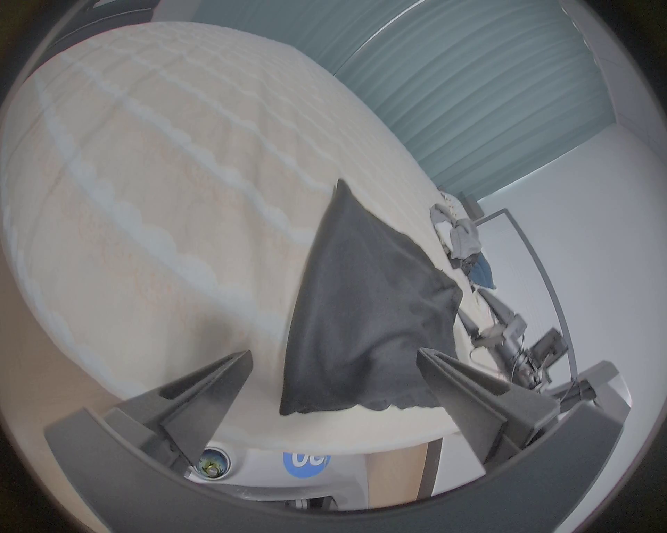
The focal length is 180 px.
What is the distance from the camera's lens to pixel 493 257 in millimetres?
1047

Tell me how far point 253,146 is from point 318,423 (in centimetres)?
24.5

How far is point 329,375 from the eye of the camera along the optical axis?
109mm

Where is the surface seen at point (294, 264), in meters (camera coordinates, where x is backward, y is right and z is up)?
(-0.134, -0.029, 0.002)

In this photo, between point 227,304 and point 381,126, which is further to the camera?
point 381,126

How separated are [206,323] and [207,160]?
0.123m

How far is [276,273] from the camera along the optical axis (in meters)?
0.121

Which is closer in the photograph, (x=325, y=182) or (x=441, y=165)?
(x=325, y=182)

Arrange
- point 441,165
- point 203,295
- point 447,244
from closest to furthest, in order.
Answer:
point 203,295, point 447,244, point 441,165

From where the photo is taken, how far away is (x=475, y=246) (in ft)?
1.581

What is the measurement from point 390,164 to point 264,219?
496 mm

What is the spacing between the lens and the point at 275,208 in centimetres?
14.2

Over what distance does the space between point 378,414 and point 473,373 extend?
123mm

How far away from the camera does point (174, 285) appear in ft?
0.251

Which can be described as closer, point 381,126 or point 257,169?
point 257,169

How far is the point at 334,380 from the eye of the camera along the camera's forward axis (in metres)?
0.110

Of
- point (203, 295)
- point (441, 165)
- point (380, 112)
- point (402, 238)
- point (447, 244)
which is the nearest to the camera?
point (203, 295)

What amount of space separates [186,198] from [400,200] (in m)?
0.394

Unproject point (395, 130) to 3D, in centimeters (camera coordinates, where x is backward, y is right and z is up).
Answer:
(-119.2, 51.1, 109.7)

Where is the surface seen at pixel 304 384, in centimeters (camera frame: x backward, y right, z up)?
(-9.7, -1.7, -7.1)

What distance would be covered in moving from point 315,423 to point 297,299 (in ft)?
0.296

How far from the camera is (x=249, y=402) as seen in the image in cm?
8.2

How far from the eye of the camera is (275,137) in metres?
0.179
